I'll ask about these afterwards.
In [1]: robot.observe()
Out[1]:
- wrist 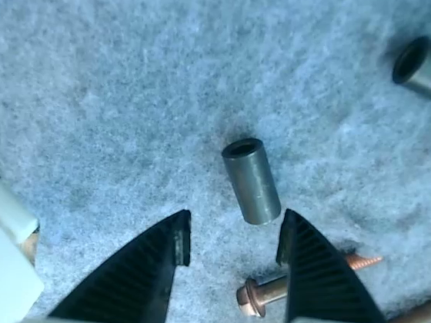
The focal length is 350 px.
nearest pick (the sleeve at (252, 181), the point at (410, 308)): sleeve at (252, 181)
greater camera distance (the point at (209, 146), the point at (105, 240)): point at (105, 240)
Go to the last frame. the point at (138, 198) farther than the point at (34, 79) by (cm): 2.2
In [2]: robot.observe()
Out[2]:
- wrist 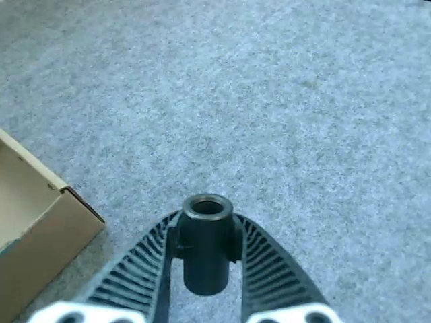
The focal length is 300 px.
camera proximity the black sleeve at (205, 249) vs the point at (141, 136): black sleeve at (205, 249)
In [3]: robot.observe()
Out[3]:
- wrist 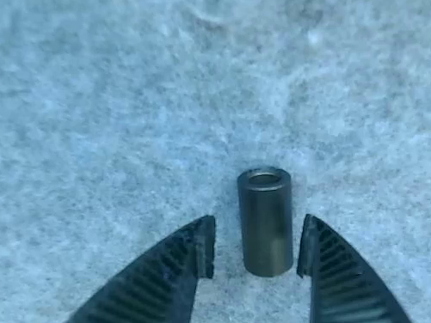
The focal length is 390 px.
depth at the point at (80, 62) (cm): 12.6
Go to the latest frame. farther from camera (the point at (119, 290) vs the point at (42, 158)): point at (42, 158)
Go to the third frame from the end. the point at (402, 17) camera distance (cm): 12.3
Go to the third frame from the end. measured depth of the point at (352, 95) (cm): 13.7
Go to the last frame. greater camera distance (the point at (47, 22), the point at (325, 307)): point at (47, 22)
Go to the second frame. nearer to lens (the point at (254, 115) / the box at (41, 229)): box at (41, 229)
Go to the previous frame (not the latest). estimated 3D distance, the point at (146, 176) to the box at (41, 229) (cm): 7.7
